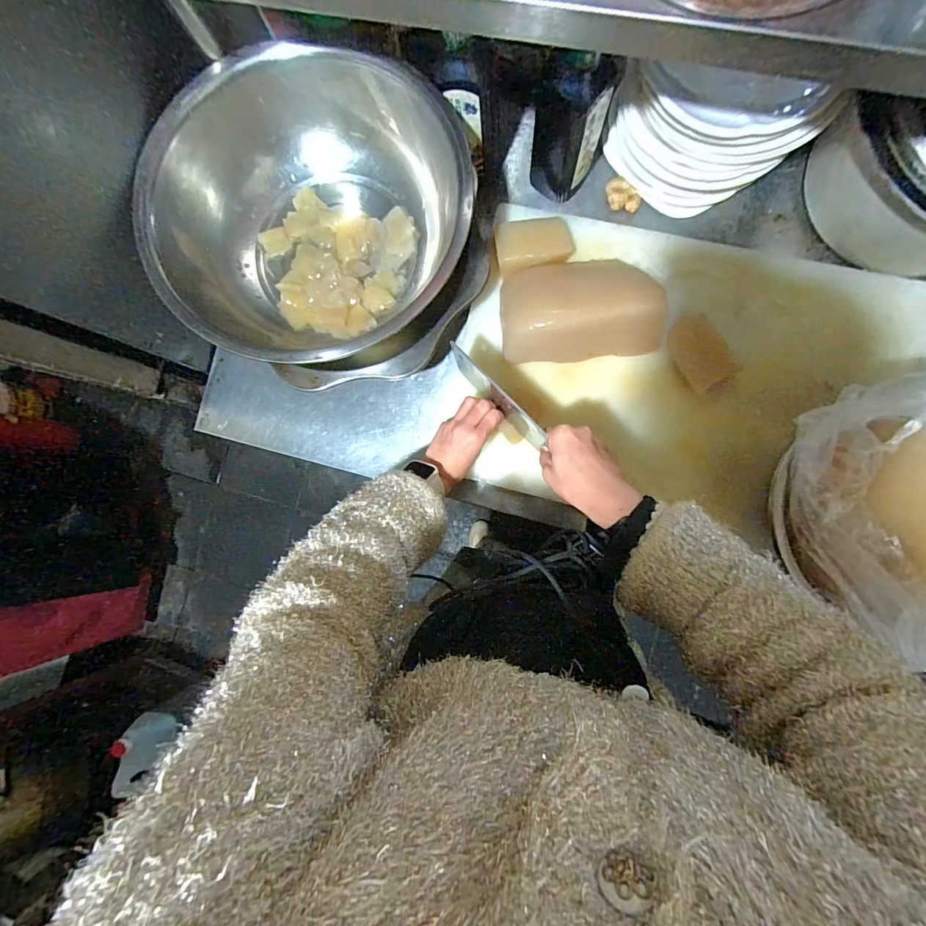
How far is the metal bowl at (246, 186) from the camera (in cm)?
52.9
